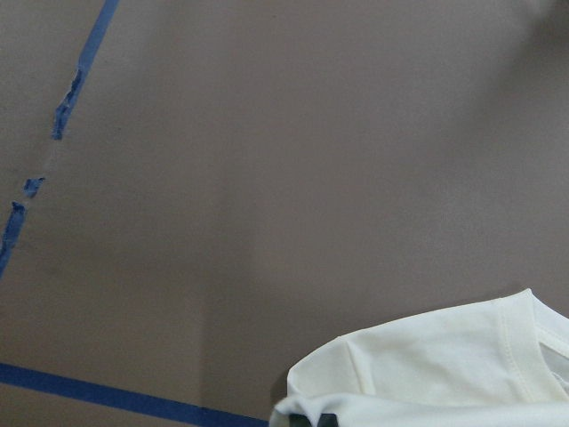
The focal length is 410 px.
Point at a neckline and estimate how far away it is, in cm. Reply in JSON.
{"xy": [532, 325], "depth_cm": 26.6}
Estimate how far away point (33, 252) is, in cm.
24.9
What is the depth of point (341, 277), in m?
0.265
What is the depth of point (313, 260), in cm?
26.6
